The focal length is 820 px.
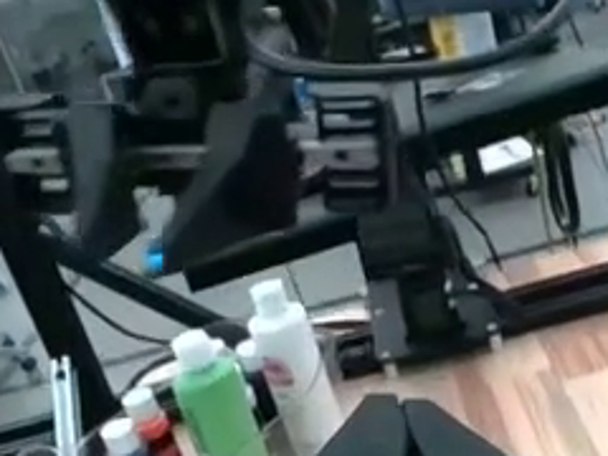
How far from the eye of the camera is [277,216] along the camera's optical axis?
1.172ft

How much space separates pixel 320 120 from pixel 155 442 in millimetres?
426

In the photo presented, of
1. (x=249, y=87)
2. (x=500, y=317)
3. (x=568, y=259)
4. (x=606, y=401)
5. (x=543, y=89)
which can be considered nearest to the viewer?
(x=249, y=87)

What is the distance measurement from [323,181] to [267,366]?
32.6 cm

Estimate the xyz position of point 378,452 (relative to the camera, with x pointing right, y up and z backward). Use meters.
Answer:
(0.008, -0.024, -0.085)

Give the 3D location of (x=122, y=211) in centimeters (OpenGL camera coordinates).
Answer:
(-7.5, 0.6, -34.9)

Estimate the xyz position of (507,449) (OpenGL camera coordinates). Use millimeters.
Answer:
(162, -176, -641)

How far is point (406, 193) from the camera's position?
2.559 feet

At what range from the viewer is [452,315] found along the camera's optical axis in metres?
0.82

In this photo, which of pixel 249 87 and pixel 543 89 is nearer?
pixel 249 87

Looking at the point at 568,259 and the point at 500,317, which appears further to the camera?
the point at 568,259

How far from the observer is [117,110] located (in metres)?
0.37

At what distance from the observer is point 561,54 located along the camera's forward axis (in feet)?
4.54

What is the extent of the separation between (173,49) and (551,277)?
24.54 inches

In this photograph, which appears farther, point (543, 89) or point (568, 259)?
point (543, 89)

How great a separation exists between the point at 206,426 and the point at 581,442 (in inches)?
11.40

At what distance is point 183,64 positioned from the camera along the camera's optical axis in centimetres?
36.7

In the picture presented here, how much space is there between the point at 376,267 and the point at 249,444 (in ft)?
0.81

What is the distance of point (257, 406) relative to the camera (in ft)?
2.25

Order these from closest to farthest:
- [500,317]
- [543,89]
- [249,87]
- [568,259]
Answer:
[249,87], [500,317], [568,259], [543,89]

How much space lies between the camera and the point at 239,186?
34.0 cm

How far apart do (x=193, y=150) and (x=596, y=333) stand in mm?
538

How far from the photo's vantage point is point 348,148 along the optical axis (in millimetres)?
364
